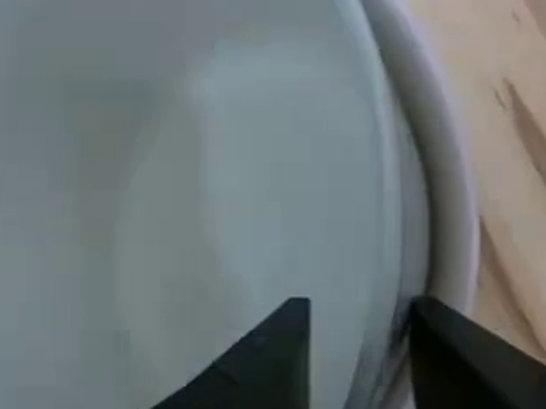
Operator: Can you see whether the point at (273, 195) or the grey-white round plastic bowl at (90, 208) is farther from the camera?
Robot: grey-white round plastic bowl at (90, 208)
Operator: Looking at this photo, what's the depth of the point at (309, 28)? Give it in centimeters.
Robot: 15.1
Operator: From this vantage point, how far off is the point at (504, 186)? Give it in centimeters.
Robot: 21.3
